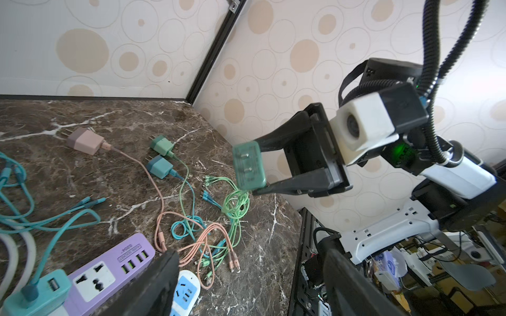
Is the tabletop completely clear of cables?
No, it isn't.

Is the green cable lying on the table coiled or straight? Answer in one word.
Coiled

Before the grasp: does the held plug at (x=248, y=166) fit within a 1.3 cm grip aperture?
No

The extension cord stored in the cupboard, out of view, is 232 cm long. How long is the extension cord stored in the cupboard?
232 cm

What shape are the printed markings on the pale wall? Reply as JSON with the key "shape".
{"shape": "circle"}

What's the overall length of the held plug at (x=248, y=166), in centimetres? Reply in plain English.
I make the held plug at (x=248, y=166) about 4.4 cm.

